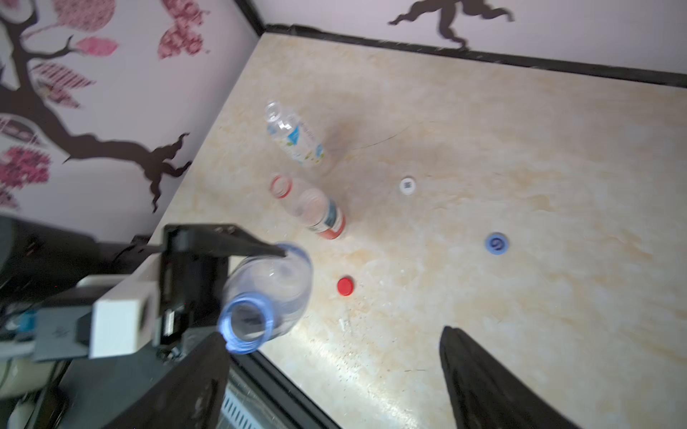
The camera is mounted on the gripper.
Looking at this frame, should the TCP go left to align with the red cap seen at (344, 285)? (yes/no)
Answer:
no
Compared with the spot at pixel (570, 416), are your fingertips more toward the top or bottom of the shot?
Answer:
top
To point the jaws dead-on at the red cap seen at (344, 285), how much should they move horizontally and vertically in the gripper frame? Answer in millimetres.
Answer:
15 millimetres right / 245 millimetres down
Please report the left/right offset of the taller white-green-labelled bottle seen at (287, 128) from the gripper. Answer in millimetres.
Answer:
82 millimetres left
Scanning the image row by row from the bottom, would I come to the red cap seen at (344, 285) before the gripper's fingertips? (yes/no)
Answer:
no
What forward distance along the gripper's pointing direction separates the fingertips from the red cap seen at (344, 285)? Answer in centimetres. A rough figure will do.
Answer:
29 centimetres
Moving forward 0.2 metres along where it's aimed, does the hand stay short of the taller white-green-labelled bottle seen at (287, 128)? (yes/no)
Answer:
yes
